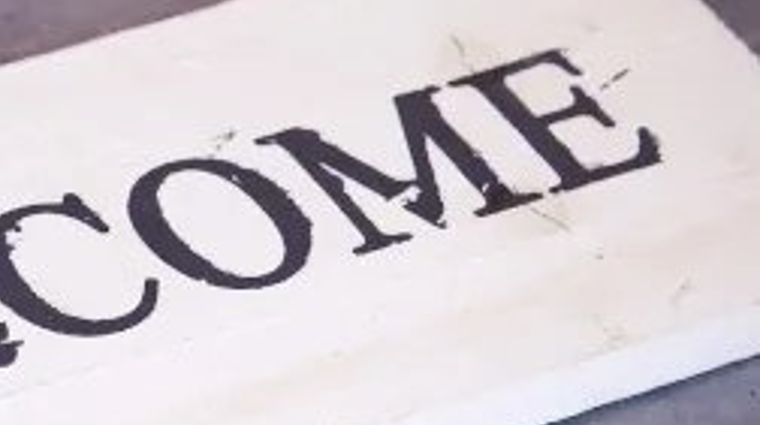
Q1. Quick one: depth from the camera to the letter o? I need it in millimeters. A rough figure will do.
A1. 538

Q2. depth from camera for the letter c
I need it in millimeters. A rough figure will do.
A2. 534

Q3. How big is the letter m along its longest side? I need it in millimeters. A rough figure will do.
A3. 39

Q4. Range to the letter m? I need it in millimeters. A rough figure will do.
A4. 550

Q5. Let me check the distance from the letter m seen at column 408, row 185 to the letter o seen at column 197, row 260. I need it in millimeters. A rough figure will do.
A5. 34

